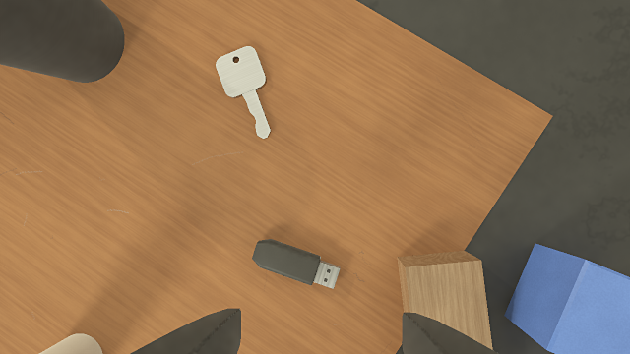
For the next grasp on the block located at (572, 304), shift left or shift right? right
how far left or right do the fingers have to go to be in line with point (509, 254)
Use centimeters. right: 10.4 cm
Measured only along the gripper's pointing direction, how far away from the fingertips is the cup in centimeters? 1.7 cm
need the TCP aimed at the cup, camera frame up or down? up
